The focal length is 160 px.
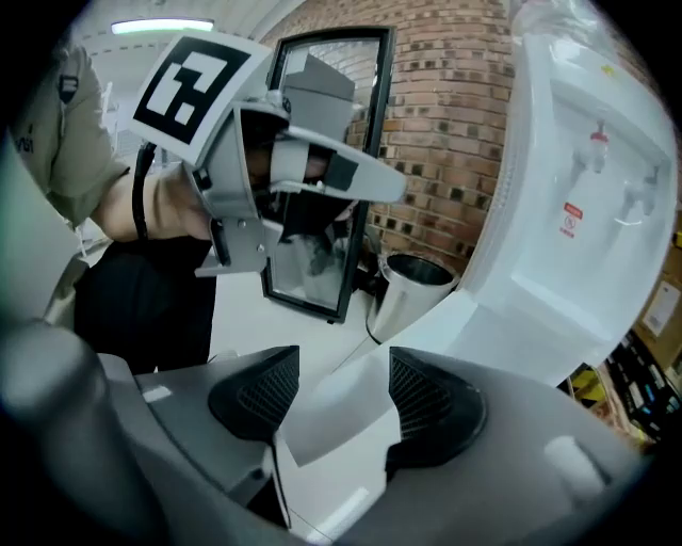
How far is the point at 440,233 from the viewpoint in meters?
0.552

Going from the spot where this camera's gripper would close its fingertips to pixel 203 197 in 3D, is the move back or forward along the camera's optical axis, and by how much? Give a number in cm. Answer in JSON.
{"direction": "back", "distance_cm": 2.5}

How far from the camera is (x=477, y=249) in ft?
1.094

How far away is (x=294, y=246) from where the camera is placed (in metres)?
0.552

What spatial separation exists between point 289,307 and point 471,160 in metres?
0.897

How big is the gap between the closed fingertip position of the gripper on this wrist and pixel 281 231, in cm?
9.4

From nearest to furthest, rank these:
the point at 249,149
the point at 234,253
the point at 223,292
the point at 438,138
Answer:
1. the point at 249,149
2. the point at 234,253
3. the point at 438,138
4. the point at 223,292

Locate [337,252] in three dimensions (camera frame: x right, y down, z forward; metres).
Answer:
(-0.017, -0.055, 0.500)

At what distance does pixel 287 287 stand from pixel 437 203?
67.6cm

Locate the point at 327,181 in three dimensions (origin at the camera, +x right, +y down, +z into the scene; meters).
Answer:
(-0.011, -0.062, 0.104)

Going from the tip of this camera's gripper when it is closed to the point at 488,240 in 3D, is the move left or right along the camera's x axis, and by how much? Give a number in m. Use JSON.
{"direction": "right", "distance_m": 0.322}

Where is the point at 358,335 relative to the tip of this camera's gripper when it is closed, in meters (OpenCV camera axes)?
(0.067, 0.196, 0.477)

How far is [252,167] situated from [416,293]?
1.525 feet

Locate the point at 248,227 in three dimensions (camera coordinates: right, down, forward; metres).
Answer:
(-0.072, -0.032, 0.111)

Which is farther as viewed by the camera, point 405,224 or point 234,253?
point 405,224

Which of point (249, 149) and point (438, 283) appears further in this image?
point (438, 283)

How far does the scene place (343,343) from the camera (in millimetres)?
548

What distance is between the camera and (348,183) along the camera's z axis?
0.109m

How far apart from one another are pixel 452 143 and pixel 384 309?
640 millimetres

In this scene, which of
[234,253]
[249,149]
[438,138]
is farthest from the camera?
[438,138]

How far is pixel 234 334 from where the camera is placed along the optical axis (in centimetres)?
51.3

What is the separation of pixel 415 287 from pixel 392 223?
347 mm

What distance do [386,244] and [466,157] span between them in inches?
18.66

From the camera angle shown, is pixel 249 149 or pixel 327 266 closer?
pixel 249 149

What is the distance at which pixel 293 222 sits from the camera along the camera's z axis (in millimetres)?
143

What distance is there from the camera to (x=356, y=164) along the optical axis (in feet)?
0.338

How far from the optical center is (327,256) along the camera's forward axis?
0.523 meters
